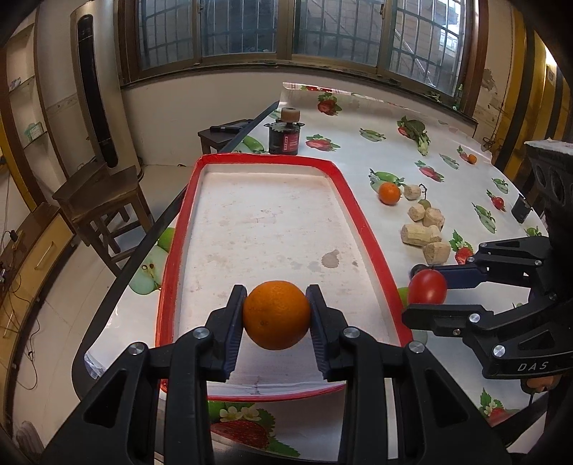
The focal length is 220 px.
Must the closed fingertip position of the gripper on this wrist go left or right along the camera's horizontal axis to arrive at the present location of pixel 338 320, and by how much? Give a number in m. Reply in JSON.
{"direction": "right", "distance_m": 0.028}

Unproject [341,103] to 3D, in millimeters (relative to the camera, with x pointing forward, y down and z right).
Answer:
(578, -407, 205)

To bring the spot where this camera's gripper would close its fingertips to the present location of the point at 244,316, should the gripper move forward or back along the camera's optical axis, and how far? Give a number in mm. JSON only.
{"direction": "back", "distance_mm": 26}

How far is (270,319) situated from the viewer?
0.095 m

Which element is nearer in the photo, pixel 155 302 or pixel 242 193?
pixel 155 302

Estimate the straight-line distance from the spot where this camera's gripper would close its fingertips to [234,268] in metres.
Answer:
0.096

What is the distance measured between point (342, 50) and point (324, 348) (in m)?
1.683

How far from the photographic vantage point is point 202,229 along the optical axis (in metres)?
0.246

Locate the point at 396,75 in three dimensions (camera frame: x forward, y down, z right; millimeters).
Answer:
(988, -1029, 780)

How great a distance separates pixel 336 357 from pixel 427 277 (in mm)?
92

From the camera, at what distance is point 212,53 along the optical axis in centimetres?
120.1

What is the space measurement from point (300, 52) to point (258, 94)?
0.436 metres

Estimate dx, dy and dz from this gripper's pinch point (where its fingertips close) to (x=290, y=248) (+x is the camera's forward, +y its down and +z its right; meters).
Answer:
(0.109, -0.019, 0.016)

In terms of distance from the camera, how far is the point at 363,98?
530 mm

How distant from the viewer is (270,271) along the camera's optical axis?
0.717 feet

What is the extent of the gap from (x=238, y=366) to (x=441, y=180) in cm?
53.1

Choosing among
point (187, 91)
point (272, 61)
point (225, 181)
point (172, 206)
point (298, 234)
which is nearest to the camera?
point (298, 234)

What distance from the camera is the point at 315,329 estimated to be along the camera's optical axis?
0.305 feet

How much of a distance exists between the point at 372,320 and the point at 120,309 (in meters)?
0.246

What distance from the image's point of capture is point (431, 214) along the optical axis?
0.268 m

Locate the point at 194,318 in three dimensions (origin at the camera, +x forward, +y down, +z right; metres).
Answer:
(0.177, 0.075, -0.072)

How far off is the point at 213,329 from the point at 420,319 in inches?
4.64

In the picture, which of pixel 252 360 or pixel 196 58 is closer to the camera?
pixel 252 360

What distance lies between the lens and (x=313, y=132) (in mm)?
493

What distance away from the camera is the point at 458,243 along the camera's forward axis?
0.262 metres

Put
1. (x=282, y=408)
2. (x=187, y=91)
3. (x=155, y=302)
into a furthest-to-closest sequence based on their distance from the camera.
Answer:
1. (x=187, y=91)
2. (x=155, y=302)
3. (x=282, y=408)

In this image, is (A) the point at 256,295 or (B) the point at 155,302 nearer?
(A) the point at 256,295
